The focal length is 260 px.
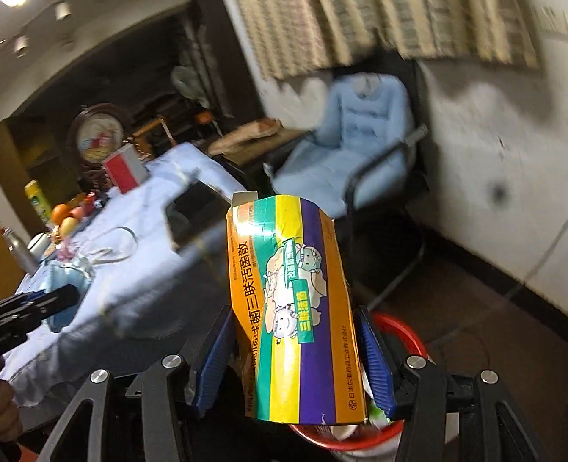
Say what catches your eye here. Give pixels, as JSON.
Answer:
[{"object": "red basket", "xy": [403, 333]}]

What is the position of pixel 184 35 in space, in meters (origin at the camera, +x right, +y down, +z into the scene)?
(-1.072, -2.076, 2.028)

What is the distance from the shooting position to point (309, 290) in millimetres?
93

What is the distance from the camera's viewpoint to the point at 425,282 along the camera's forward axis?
969 mm

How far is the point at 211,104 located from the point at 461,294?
2668mm

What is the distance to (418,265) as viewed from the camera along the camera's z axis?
1.048 m

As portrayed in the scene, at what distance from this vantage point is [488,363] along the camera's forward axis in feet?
1.946

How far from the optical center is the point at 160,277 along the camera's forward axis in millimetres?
267

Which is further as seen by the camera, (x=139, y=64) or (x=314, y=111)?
(x=139, y=64)

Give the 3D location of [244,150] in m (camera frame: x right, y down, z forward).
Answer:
(-0.252, -0.510, 1.588)

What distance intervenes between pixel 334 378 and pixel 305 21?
43.59 inches

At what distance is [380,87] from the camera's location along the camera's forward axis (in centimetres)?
73.9

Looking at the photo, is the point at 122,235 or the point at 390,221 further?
the point at 390,221

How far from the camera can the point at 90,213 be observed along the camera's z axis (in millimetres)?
713

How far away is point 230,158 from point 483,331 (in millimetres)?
1596

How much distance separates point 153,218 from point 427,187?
875 millimetres

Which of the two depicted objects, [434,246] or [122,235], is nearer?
[122,235]

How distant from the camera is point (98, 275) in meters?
0.332
